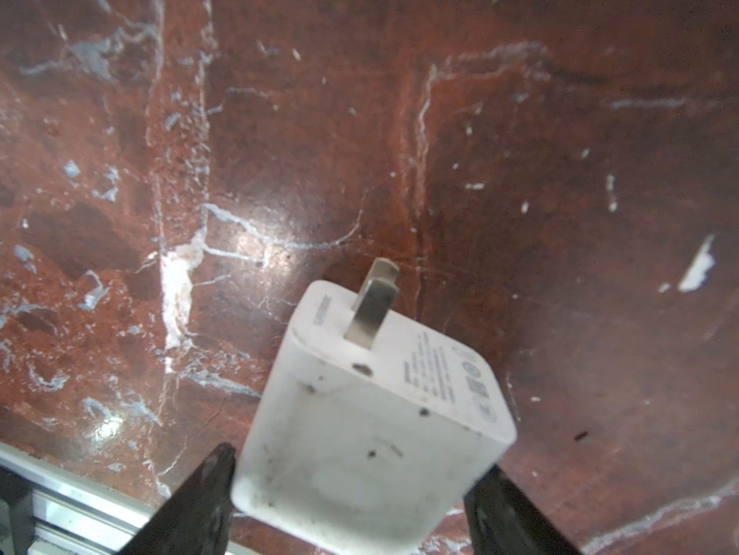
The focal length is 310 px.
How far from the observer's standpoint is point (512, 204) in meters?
0.080

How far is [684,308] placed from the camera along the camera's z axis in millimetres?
87

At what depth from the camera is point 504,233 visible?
0.082 m

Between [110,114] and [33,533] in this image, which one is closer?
[110,114]

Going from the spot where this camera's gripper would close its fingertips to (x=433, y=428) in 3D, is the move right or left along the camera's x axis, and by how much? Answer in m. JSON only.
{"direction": "right", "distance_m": 0.022}

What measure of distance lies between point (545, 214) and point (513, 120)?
0.074ft

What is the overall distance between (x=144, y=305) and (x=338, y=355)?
0.077 meters

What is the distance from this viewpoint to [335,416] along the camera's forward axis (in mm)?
66

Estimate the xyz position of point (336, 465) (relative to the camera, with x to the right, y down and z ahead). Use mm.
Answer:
(-8, 41, 72)

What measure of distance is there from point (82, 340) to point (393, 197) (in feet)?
0.395

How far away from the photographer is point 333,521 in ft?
0.259

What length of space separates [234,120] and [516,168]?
0.227ft

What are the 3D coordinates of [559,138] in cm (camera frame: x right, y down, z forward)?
(4.2, -2.9, 7.4)

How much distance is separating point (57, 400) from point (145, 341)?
0.191 ft

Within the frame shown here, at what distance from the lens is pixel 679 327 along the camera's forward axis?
0.088 meters

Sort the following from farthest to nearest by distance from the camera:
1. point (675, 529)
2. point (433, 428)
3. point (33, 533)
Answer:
point (33, 533), point (675, 529), point (433, 428)

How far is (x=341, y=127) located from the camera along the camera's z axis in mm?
75

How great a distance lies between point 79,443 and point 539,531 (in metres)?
0.175

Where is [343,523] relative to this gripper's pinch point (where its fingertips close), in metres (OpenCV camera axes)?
(0.002, 0.008, -0.014)

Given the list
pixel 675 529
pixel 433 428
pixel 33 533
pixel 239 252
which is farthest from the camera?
pixel 33 533

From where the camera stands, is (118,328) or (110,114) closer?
(110,114)

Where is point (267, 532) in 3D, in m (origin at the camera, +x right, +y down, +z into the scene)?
(-0.046, 0.108, 0.137)

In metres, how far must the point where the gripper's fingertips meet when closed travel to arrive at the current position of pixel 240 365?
0.043

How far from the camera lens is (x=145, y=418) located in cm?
11.7

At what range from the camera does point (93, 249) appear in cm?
9.2

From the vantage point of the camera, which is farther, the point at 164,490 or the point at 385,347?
the point at 164,490

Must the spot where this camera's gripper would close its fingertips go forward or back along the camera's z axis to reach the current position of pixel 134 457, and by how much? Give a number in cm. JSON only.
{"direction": "forward", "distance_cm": 3.3}
